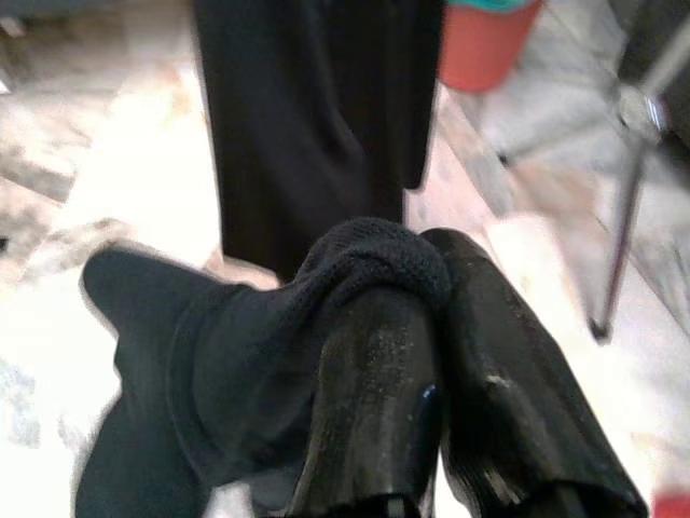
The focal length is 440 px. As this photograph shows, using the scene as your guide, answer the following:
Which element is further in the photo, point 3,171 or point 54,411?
point 3,171

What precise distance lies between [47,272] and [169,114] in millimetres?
447

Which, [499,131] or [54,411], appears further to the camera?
[499,131]

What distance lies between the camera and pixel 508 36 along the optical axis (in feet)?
3.000

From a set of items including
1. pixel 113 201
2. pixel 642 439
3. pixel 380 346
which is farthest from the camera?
pixel 113 201

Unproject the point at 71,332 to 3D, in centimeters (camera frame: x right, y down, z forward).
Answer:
(-48.4, 13.5, 76.5)

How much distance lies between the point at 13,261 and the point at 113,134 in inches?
13.83

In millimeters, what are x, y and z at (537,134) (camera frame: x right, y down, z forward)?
(436, -278, 999)

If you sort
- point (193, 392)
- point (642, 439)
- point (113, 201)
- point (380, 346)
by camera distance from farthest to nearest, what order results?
point (113, 201) → point (642, 439) → point (193, 392) → point (380, 346)

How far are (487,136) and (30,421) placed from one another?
102.7 centimetres

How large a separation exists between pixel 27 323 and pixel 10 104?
2.043 feet

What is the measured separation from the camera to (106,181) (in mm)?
936

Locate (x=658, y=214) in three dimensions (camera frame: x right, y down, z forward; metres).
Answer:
(0.633, -0.085, 0.887)

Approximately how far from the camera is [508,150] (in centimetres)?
97.3

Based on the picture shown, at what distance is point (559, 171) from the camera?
37.07 inches

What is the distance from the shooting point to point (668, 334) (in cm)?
76.2

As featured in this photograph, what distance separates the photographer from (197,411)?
13.3 centimetres

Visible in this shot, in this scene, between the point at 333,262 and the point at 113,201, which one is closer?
the point at 333,262

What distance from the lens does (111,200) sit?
0.911m

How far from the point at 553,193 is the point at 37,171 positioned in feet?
3.655

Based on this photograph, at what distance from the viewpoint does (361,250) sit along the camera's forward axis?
7.0 cm

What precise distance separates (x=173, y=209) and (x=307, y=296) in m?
0.896

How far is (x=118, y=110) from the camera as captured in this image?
1047mm
